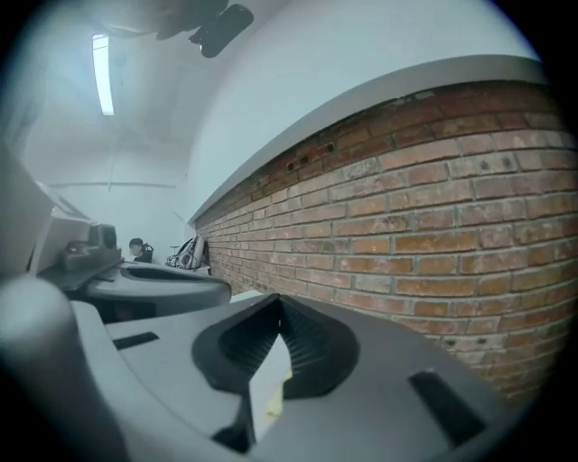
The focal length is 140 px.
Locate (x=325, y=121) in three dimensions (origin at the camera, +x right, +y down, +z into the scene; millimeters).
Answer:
(127, -351, 364)

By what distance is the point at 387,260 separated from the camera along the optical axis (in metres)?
0.33

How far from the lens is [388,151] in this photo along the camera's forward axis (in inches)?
12.05

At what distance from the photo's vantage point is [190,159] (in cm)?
198.1

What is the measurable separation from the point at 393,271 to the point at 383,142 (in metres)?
0.37

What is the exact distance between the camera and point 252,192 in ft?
2.59

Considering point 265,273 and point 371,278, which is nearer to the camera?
point 371,278

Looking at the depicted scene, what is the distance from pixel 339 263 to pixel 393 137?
42.5 cm

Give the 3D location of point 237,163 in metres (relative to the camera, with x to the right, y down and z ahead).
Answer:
(-0.247, -0.335, 0.627)

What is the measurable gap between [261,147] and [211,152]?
785 mm

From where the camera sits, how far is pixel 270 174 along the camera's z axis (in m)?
0.67

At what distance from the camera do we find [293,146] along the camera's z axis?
548 mm

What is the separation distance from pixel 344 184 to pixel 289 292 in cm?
50.4

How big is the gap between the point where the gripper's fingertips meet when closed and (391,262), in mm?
368

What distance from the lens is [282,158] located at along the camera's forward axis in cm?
60.3

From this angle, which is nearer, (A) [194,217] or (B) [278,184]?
(B) [278,184]

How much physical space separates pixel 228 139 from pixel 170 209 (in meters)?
1.98

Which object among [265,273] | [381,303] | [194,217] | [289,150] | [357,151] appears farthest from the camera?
[194,217]

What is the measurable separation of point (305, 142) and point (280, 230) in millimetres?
400

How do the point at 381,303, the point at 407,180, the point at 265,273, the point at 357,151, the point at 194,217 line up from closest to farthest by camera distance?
the point at 407,180
the point at 381,303
the point at 357,151
the point at 265,273
the point at 194,217

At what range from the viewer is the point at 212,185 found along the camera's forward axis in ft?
2.99

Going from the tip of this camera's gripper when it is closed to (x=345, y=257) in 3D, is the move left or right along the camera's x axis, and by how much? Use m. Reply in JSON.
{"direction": "right", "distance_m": 0.198}

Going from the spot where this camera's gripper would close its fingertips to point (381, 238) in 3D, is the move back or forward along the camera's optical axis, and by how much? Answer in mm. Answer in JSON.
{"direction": "forward", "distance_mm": 234}

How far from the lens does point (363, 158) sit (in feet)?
1.19

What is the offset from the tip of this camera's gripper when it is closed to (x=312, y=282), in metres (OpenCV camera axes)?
(0.111, 0.153, 0.402)

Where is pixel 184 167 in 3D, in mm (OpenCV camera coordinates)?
(-1895, -1176, 2080)

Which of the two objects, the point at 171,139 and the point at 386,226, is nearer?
the point at 386,226
